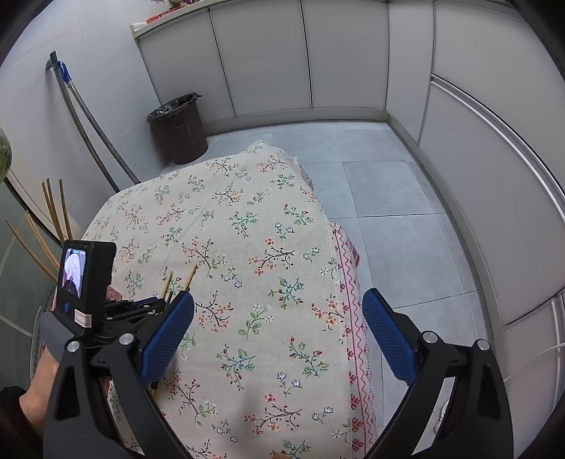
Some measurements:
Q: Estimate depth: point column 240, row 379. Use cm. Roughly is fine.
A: Approximately 20 cm
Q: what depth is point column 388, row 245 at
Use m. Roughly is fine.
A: Approximately 0.58 m
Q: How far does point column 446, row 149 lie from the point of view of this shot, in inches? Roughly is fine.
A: Approximately 21 in
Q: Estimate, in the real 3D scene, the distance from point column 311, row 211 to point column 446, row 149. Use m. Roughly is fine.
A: Approximately 0.60 m
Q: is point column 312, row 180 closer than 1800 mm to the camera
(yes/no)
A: Yes
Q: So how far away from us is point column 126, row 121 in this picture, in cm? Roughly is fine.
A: Approximately 70 cm
